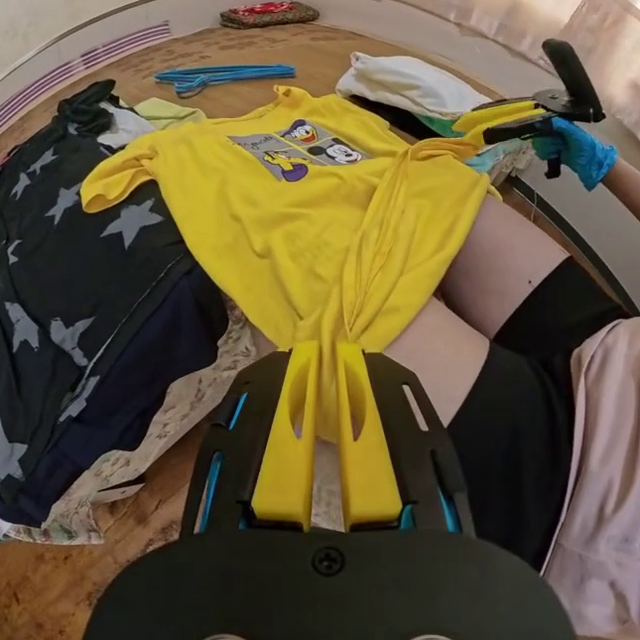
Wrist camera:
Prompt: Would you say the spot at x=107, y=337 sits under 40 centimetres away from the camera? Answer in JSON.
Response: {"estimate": true}

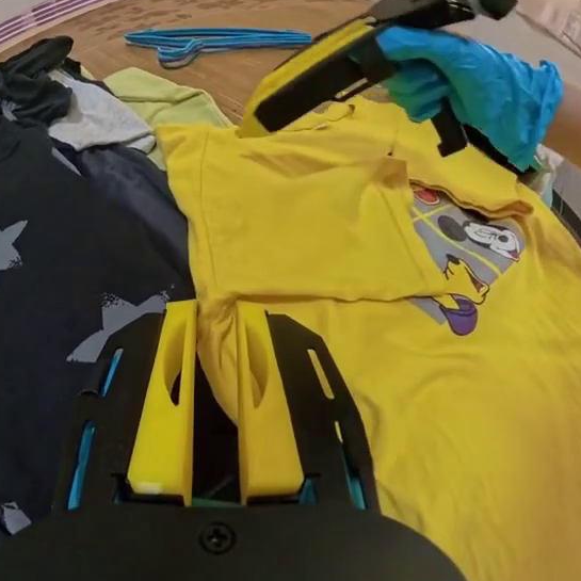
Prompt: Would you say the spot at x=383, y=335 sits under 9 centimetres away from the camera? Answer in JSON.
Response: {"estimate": false}

